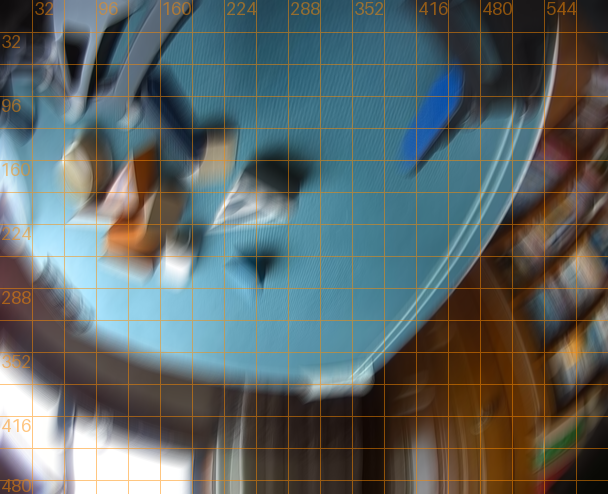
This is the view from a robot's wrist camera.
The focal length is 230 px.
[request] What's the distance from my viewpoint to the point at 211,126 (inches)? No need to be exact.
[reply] Roughly 5 in.
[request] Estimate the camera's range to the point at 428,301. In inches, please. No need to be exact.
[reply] Roughly 10 in.
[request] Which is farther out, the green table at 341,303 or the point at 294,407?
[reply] The point at 294,407.
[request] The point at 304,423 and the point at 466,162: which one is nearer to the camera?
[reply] The point at 466,162.
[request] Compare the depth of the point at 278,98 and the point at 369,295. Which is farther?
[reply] The point at 369,295.
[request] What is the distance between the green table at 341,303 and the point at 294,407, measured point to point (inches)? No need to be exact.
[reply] Roughly 31 in.
